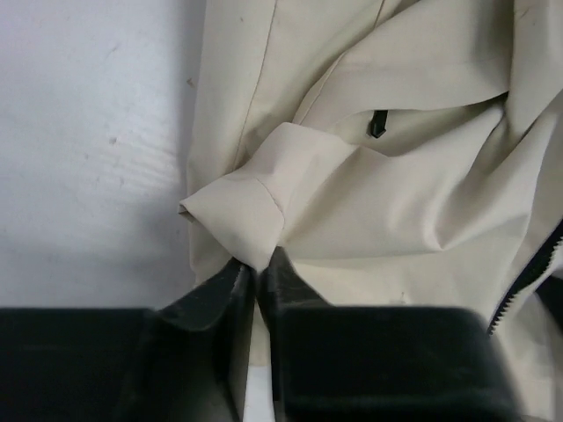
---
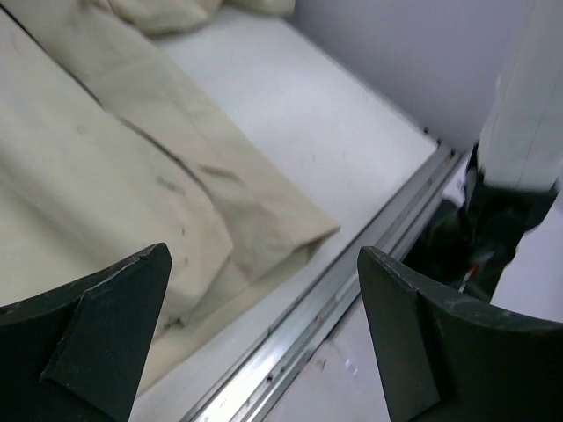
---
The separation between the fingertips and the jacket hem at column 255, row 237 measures 19 centimeters.
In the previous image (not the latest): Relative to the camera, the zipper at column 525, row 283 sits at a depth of 23 centimeters.
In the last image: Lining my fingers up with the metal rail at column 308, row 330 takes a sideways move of 4 centimeters right.
